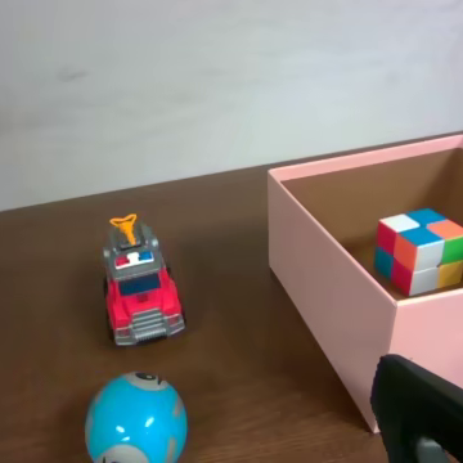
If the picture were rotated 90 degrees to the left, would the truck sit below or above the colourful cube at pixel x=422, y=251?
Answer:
Below.
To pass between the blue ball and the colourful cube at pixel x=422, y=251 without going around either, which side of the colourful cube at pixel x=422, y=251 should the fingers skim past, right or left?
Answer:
Left.
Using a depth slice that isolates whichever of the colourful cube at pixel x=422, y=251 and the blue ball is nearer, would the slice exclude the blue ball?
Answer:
No.
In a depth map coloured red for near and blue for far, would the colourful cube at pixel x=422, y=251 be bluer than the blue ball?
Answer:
Yes.
